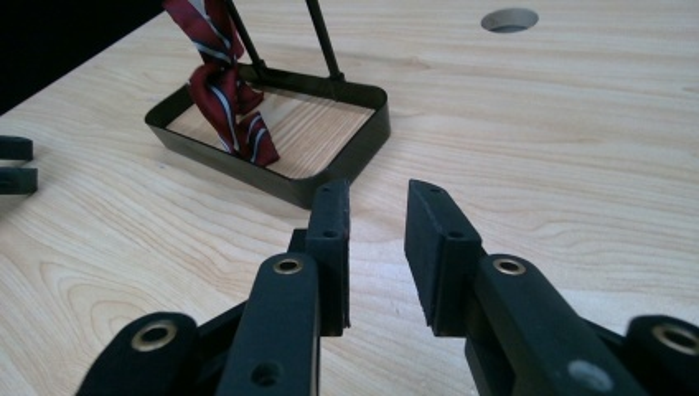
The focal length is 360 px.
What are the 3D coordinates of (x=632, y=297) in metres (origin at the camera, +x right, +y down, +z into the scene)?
(0.126, 0.044, 0.158)

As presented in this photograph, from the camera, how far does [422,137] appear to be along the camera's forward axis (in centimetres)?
25.4

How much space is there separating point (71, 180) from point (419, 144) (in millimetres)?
310

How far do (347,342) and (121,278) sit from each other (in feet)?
0.524

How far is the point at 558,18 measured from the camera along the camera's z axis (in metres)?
0.315

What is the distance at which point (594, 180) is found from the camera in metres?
0.200

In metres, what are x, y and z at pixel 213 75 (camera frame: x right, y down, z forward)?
(-0.084, -0.076, 0.222)

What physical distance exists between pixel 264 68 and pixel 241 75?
38 mm

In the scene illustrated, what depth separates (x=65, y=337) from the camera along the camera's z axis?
212mm

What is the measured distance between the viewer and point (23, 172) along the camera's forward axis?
308 millimetres

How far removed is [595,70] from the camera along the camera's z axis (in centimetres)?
26.0

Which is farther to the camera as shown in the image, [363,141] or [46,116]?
[46,116]

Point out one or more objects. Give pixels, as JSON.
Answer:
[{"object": "tie", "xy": [226, 99]}]

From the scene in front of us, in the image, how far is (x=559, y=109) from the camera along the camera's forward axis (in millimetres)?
242

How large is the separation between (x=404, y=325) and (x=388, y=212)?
70 mm

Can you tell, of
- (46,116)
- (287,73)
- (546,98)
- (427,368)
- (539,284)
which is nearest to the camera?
(539,284)

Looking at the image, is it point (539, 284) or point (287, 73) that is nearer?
point (539, 284)

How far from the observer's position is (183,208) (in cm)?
26.2
